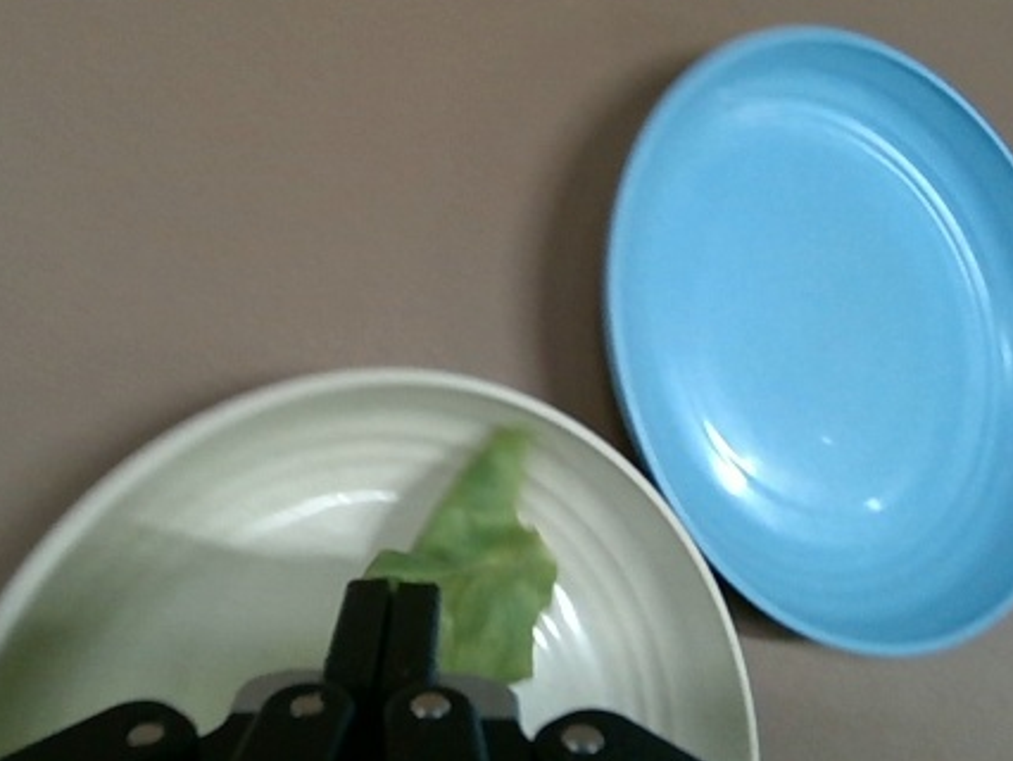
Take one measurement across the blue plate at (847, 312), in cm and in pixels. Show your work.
Physical size ≈ 19.3 cm
Opposite edges: (706, 58), (989, 624)
Size in pixels = √((989 − 706)² + (624 − 58)²) = 633 px
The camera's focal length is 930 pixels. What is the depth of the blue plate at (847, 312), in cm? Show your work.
Depth = focal length × physical size / size in pixels = 930 × 19.3 / 633 = 28.4 cm
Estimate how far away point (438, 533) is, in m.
0.231
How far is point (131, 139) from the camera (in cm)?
23.4
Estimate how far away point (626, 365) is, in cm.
24.6
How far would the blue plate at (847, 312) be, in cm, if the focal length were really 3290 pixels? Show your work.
Depth = focal length × physical size / size in pixels = 3290 × 19.3 / 633 = 100.3 cm
